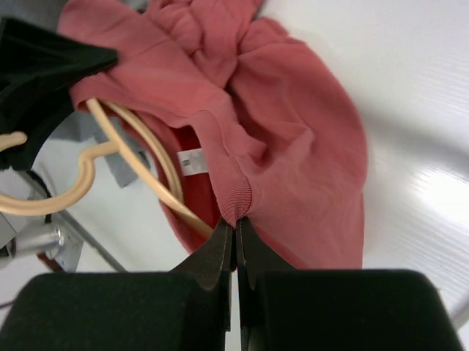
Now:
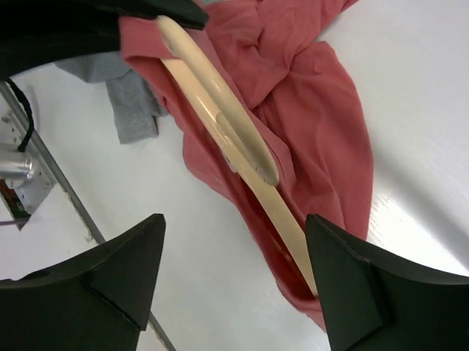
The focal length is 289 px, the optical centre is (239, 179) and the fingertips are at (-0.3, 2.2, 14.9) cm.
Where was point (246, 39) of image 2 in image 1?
[189, 46]
